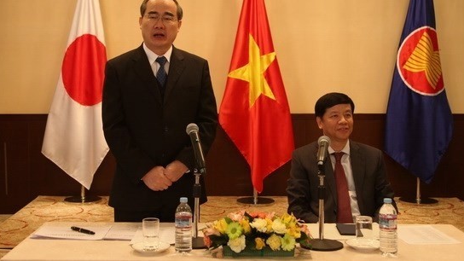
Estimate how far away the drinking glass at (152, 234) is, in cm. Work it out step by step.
Edge pixels: (151, 217), (151, 251)
Actual span parallel to the image plane ≈ 13.9 cm
Apparent span = 251 − 217 = 34 px
Focal length ≈ 590 px
Distance = focal length × actual span / apparent span = 590 × 13.9 / 34 = 241.2 cm
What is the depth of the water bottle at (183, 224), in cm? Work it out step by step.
Edge pixels: (183, 196), (183, 252)
Actual span parallel to the image plane ≈ 22.3 cm
Apparent span = 252 − 196 = 56 px
Distance = focal length × actual span / apparent span = 590 × 22.3 / 56 = 234.9 cm
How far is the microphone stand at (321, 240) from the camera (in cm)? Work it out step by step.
Edge pixels: (324, 176), (304, 248)
Actual span parallel to the image plane ≈ 30.9 cm
Apparent span = √((324 − 304)² + (248 − 176)²) = 75 px
Distance = focal length × actual span / apparent span = 590 × 30.9 / 75 = 243.1 cm
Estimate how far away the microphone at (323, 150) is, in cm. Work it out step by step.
Edge pixels: (323, 135), (322, 164)
Actual span parallel to the image plane ≈ 12.4 cm
Apparent span = √((323 − 322)² + (164 − 135)²) = 29 px
Distance = focal length × actual span / apparent span = 590 × 12.4 / 29 = 252.3 cm
